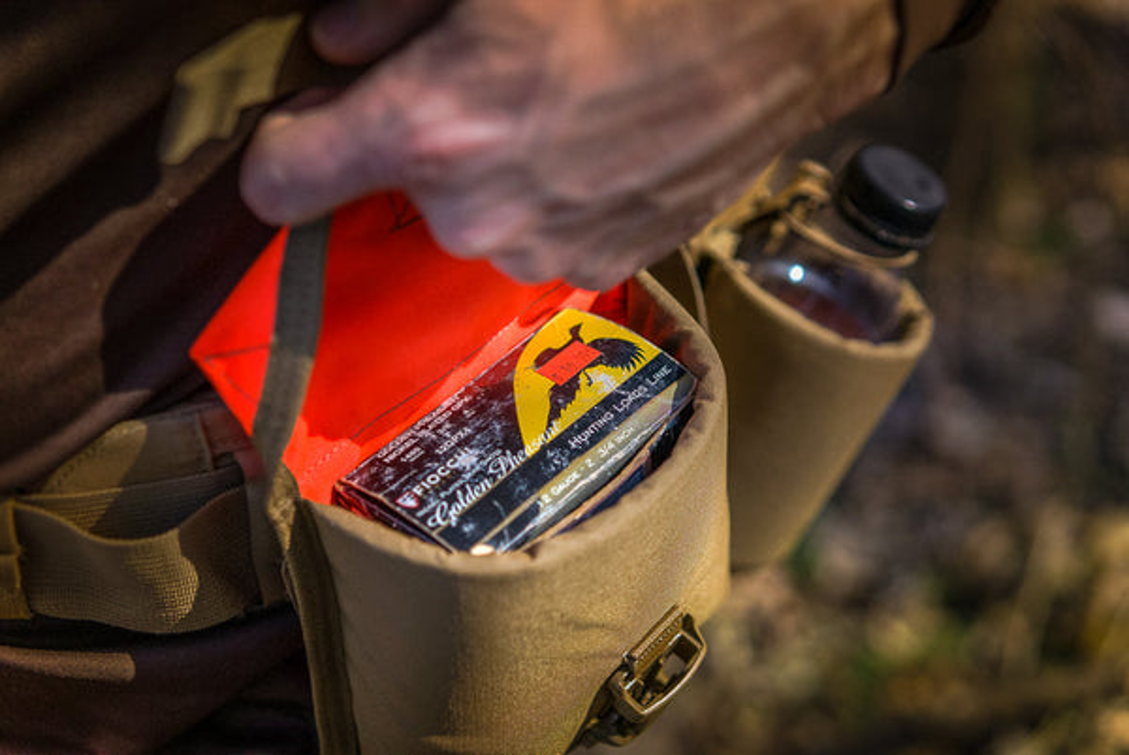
camera depth of the metal buckle at (648, 680)	13.4in
nearer to lens (the canvas shell bag at (787, 383) / the shotgun shell box at (529, 441))	the shotgun shell box
lens-to-point (689, 159) distance	10.3in
distance the plastic water bottle at (847, 240) to the shotgun shell box at (529, 441)	7.2in
